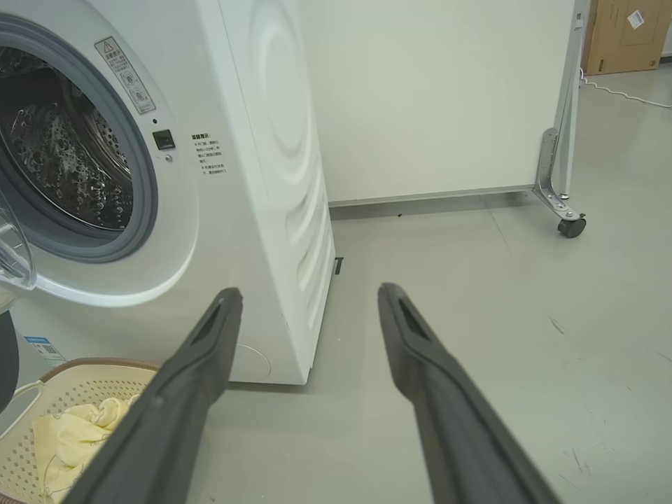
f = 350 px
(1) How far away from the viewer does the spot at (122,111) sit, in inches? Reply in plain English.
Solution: In camera coordinates, the spot at (122,111) has a depth of 14.6 in.
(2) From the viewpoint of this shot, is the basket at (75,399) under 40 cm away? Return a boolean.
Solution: false
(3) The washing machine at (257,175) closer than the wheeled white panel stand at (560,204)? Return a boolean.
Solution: true
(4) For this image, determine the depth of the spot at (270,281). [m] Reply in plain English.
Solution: The range from the camera to the spot at (270,281) is 0.468 m.
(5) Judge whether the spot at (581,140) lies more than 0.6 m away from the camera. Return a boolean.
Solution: true
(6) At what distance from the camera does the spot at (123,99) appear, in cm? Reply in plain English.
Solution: Along the camera's viewing axis, the spot at (123,99) is 36.6 cm out.
